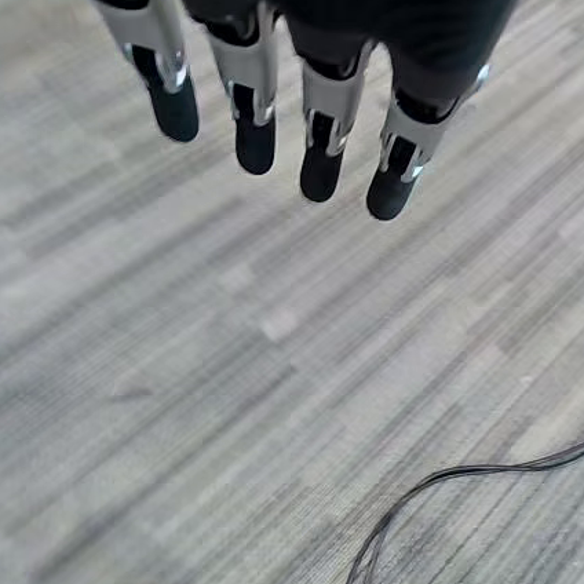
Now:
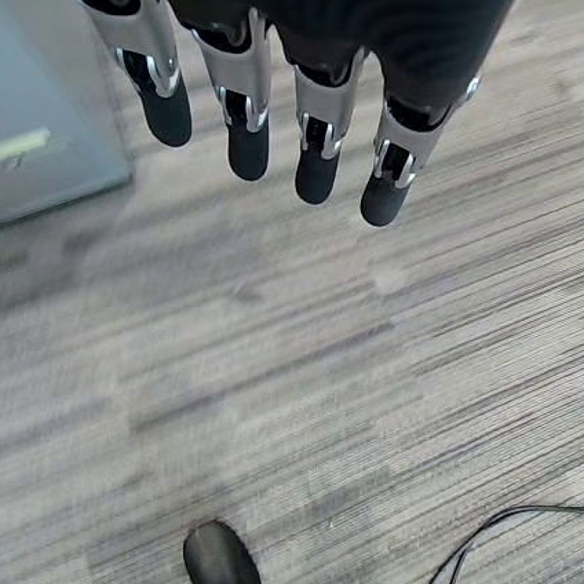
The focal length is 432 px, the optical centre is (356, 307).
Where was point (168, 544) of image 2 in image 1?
out of view
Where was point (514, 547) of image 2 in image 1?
[483, 549]
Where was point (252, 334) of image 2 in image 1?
[146, 429]
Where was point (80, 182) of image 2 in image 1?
out of view
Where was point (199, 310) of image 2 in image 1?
[80, 426]
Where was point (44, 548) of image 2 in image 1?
out of view
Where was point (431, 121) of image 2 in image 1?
on the gripper
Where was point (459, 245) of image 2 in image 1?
[334, 267]
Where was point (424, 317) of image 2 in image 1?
[321, 347]
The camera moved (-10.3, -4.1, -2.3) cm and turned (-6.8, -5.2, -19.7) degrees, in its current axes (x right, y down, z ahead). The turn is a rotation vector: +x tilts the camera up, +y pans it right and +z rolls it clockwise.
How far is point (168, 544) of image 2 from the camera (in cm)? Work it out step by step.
In image 1: out of view, so can't triangulate
Depth: about 56.1 cm
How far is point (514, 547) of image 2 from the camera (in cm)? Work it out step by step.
In image 1: (483, 549)
Lens distortion: small
Corrected for the turn = (483, 549) rotated by (6.8, 5.2, 19.7) degrees = (439, 524)
Disparity in x = 439 - 514 = -75 px
Pixels from centre = 439 - 356 = 83 px
Depth = (focal length * move right - pixels from centre * move ahead) / disparity = (432 * (-10.3) - 83 * (-2.3)) / (-75) = (-4449.6 - (-190.9)) / (-75) = -4258.7 / (-75) = 56.8 cm
